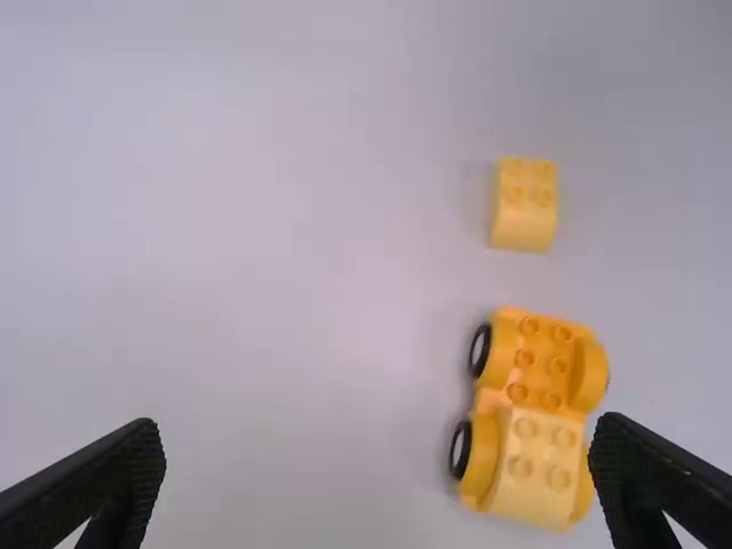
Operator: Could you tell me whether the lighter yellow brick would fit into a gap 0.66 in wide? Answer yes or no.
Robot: no
